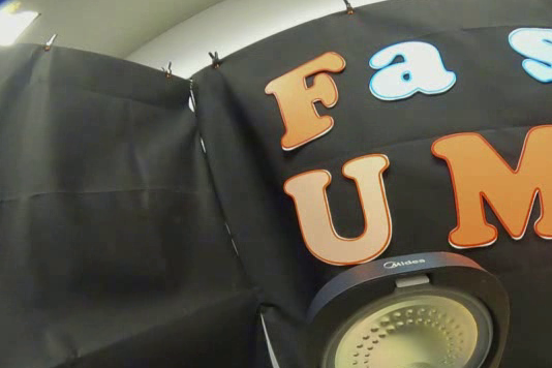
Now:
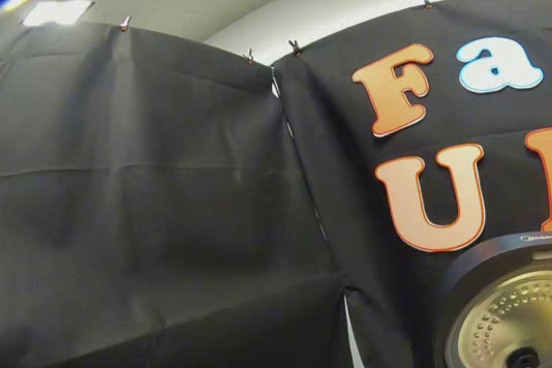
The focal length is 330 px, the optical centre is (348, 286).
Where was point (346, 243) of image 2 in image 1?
[258, 259]
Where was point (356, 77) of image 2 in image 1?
[268, 88]
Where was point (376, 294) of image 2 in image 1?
[292, 308]
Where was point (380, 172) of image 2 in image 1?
[289, 186]
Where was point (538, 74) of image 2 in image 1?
[450, 78]
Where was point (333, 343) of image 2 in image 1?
[252, 361]
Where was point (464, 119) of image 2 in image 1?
[372, 128]
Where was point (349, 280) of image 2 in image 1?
[264, 296]
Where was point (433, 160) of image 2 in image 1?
[339, 172]
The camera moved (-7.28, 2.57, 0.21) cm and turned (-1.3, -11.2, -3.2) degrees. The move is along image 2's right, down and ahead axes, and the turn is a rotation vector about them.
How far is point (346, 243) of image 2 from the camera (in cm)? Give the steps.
Same point in image 1: (258, 259)
Lens distortion: too large to triangulate
Depth by eye ≈ 106.0 cm
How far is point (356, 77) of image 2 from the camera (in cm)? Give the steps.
Same point in image 1: (268, 88)
Lens distortion: too large to triangulate
Depth by eye ≈ 89.9 cm
